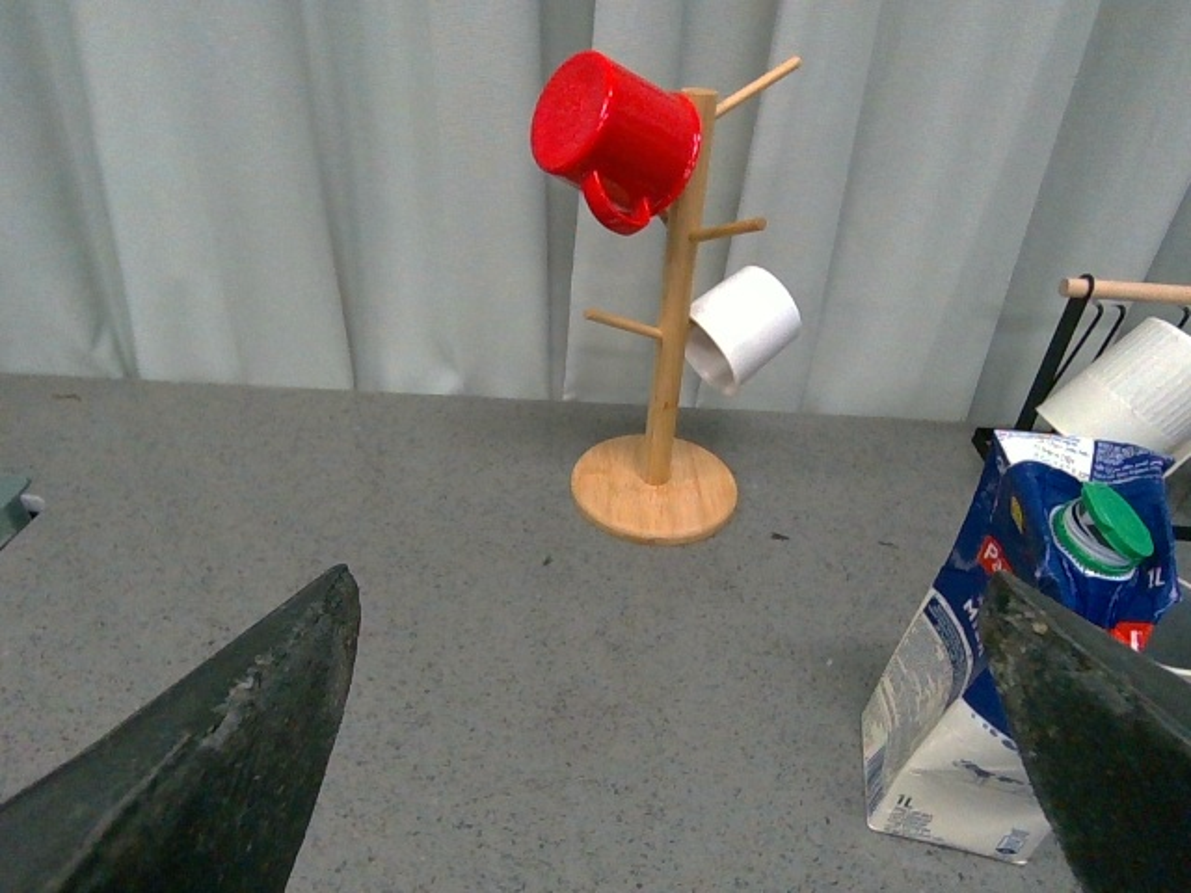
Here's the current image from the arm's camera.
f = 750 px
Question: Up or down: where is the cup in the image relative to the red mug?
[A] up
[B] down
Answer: [B]

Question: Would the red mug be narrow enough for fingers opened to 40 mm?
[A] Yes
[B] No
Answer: [B]

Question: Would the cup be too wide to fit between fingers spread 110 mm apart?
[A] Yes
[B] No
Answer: [B]

